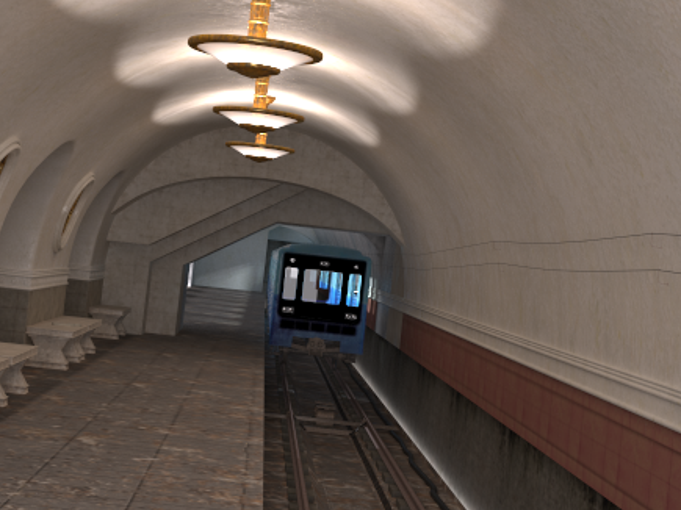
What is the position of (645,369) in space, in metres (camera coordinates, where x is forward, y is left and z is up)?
(9.41, -2.05, -0.77)

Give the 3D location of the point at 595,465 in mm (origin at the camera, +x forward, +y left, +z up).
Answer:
(10558, -1910, -1570)

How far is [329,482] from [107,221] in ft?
26.0

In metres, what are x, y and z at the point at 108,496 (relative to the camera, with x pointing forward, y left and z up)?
(9.65, 1.59, -1.66)

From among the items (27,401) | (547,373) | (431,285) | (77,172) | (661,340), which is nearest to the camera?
(661,340)

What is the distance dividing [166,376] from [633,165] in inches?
429

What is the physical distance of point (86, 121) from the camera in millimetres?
16108

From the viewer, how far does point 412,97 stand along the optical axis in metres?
14.5

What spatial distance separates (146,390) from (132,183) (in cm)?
840

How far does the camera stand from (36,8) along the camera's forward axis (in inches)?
403

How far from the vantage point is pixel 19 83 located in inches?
473

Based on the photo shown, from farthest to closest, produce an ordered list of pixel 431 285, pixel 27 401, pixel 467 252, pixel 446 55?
pixel 431 285, pixel 467 252, pixel 27 401, pixel 446 55

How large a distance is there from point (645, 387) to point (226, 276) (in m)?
53.4

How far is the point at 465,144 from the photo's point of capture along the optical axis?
46.2 feet

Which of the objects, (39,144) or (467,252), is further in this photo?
(467,252)

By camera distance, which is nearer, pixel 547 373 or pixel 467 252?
pixel 547 373

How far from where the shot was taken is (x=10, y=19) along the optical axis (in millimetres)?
10046

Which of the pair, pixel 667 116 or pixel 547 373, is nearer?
pixel 667 116

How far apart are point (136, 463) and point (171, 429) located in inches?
89.2

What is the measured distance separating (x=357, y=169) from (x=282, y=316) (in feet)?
25.7

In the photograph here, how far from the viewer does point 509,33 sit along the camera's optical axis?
9.47 meters

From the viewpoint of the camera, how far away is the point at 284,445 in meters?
20.2

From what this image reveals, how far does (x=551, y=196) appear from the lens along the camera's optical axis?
1153cm
